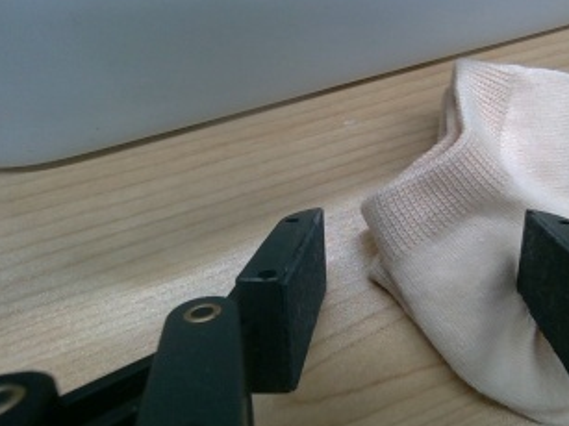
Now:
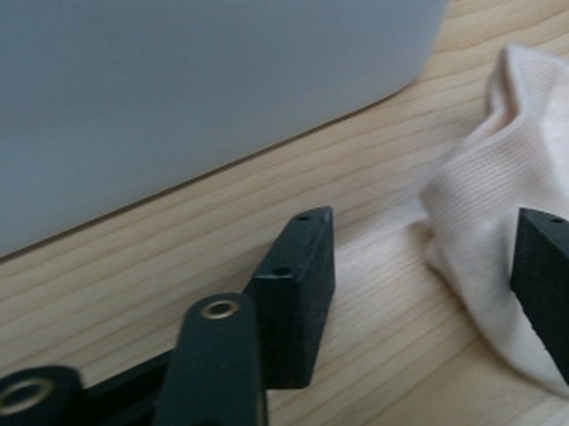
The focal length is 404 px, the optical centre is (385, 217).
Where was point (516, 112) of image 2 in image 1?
moved
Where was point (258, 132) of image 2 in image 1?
[559, 11]
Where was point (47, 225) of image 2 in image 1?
[438, 48]
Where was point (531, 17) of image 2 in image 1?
out of view
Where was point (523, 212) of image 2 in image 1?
on the gripper
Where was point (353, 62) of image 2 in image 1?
out of view
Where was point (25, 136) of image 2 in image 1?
out of view
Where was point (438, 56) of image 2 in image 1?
out of view
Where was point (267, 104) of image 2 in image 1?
out of view
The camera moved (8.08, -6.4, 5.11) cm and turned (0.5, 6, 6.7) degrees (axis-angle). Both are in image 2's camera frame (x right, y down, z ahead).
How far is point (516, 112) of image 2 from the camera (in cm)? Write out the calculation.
In image 1: it moved, so can't triangulate
Depth by eye ≈ 9.4 cm
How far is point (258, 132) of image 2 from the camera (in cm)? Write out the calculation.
In image 1: (559, 11)
Lens distortion: small
Without the rotation = (559, 11) rotated by (-0.5, -6, -6.7) degrees = (487, 7)
Shift in x = 487 - 258 = 229 px
Pixels from centre = 487 - 385 = 102 px
Depth = (focal length * move right - pixels from centre * move ahead) / shift = (404 * 8.08 - 102 * 5.11) / 229 = (3264.32 - 521.22) / 229 = 2743.1 / 229 = 12.0 cm
